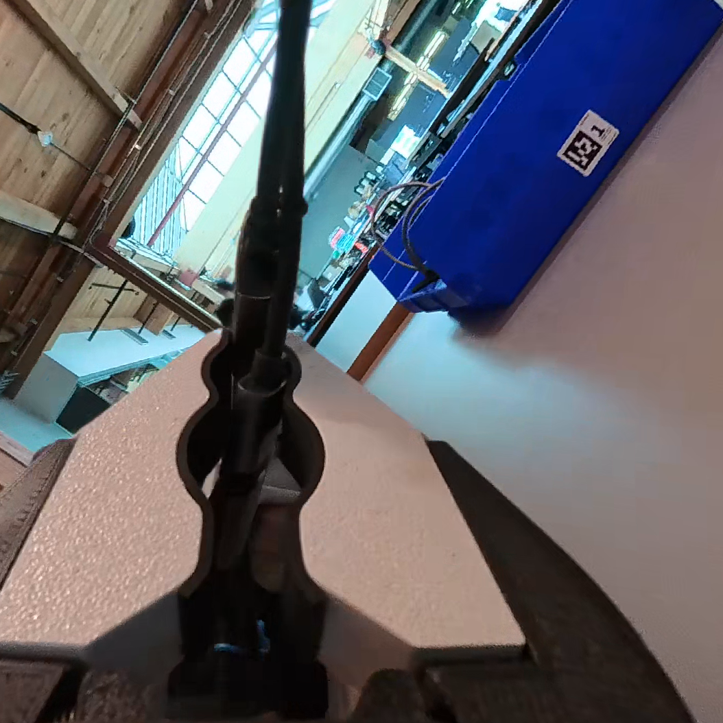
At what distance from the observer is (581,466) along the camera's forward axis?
0.26 meters

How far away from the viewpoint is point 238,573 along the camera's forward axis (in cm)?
13.2

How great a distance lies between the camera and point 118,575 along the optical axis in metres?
0.07

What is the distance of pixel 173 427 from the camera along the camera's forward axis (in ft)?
0.30

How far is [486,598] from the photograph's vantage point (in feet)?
0.24

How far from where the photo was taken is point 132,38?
15.151 feet

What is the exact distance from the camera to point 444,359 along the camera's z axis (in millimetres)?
546

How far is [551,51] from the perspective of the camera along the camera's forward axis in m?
0.46

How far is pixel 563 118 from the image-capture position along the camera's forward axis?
471 mm
